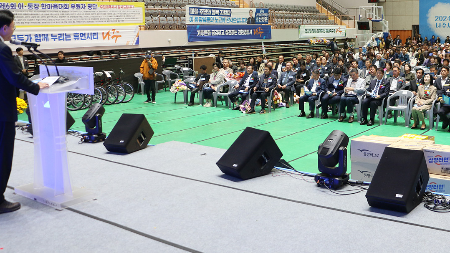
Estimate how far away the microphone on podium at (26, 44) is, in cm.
355.5
